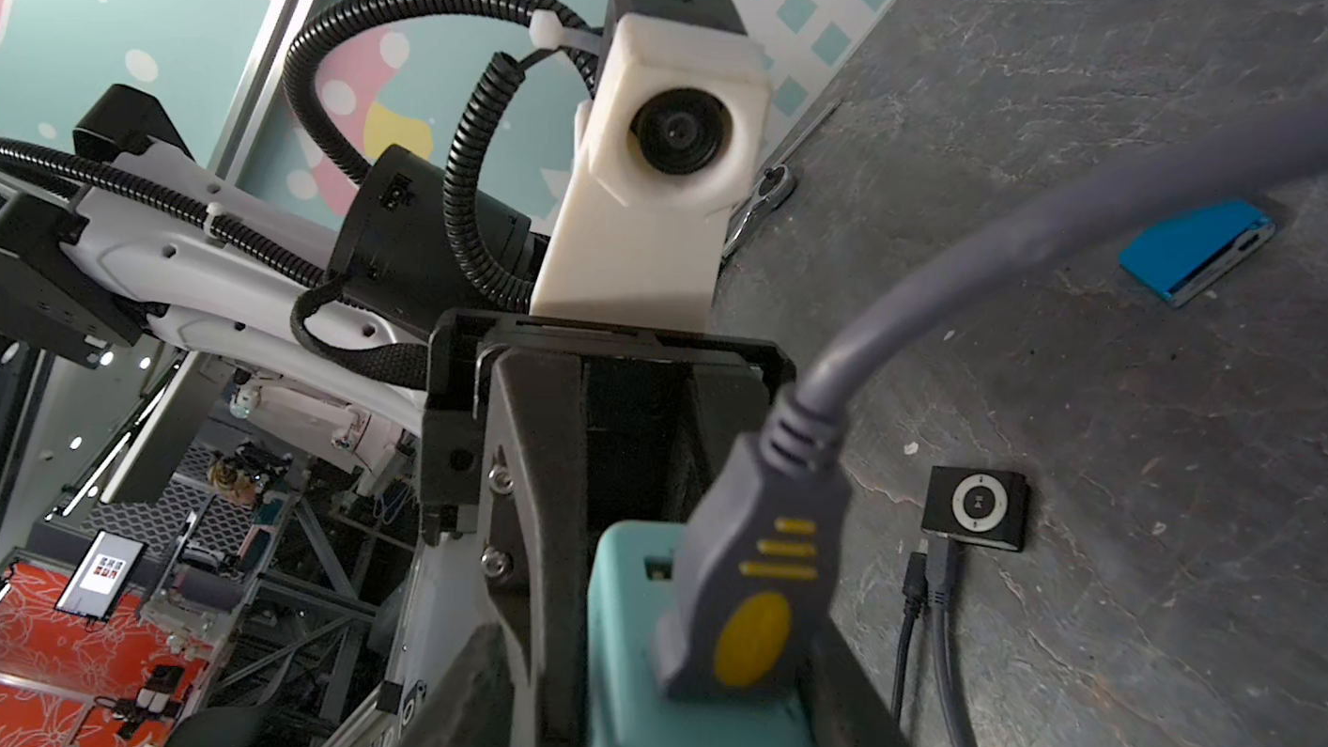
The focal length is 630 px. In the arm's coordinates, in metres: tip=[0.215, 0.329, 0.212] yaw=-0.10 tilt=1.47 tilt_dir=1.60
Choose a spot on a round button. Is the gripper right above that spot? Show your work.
Round button: at (973, 506)
Where the gripper would land: (640, 674)
Offset right in the picture ~ -0.009 m (measured in the arm's xy plane; from this camera angle, the point appears right of the landing spot)
Offset up in the picture ~ 0.128 m
Picture right, in the arm's axes = (cos(yaw), sin(yaw)) = (cos(-0.10), sin(-0.10)) = (0.995, -0.100)
Picture up, in the arm's axes = (-sin(yaw), cos(yaw)) = (0.100, 0.995)
Move = offset right * picture right + offset up * picture up = -0.009 * (0.995, -0.100) + 0.128 * (0.100, 0.995) = (0.004, 0.128) m
Goal = tip + move = (0.215, 0.329) + (0.004, 0.128) = (0.219, 0.457) m
Distance to move = sqrt(0.004**2 + 0.128**2) = 0.128 m
Lined up (within 0.02 m)? 0.128 >= 0.02, so no
